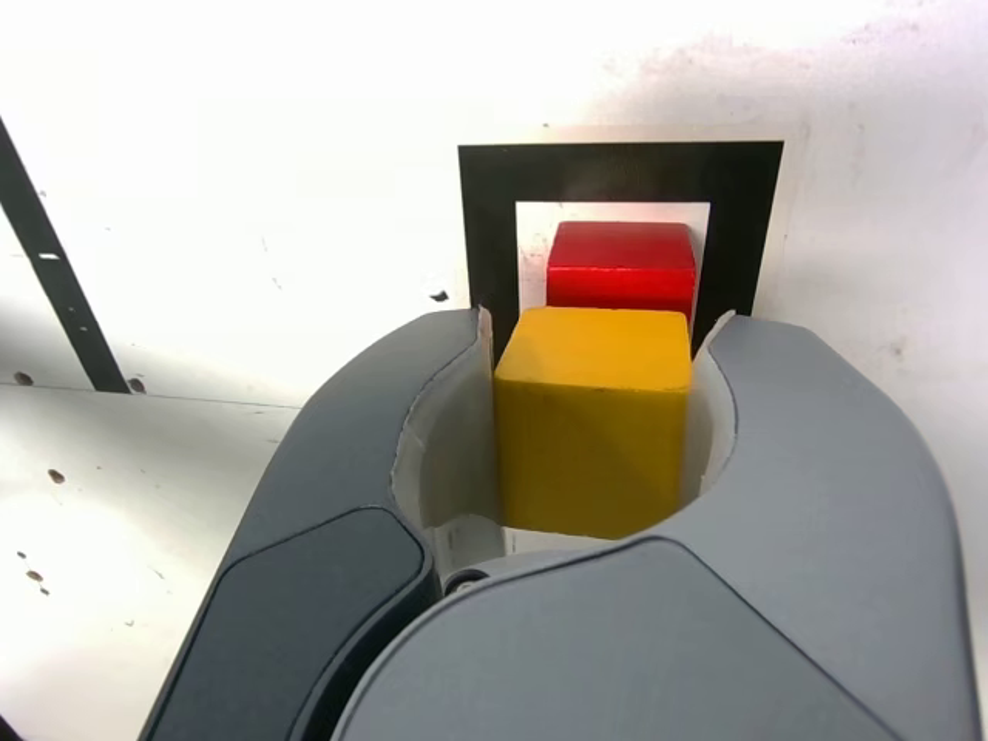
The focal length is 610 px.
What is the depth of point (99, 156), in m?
0.219
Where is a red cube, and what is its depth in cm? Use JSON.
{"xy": [621, 264], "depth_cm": 16.4}
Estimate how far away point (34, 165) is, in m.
0.226
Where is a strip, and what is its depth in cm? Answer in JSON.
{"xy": [54, 270], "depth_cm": 25.2}
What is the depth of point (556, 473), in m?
0.124
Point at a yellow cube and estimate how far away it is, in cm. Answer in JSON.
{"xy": [593, 417], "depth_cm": 11.7}
